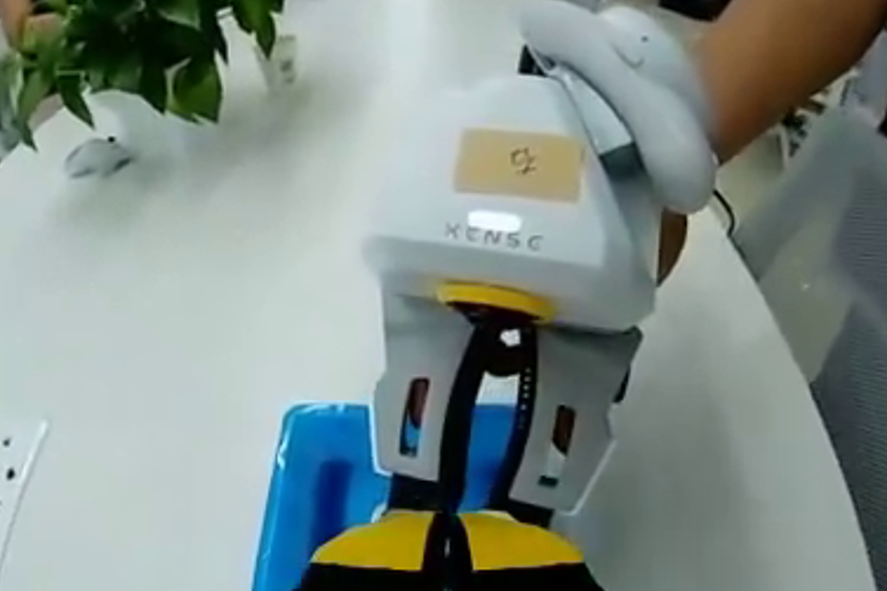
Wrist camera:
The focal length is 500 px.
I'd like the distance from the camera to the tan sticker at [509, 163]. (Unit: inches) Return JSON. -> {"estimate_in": 3.7}
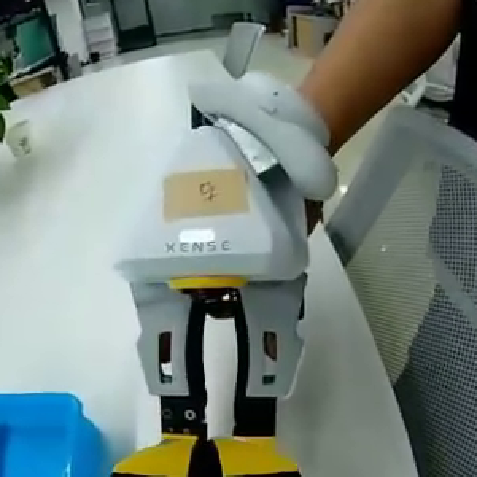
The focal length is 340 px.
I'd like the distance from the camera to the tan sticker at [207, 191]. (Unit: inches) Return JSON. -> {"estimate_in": 4.6}
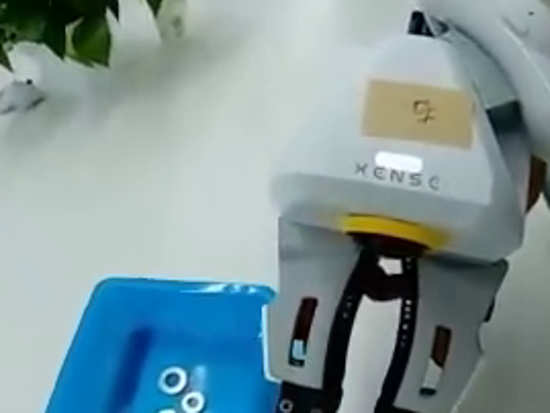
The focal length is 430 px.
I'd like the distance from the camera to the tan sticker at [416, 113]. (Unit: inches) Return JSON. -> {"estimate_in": 3.6}
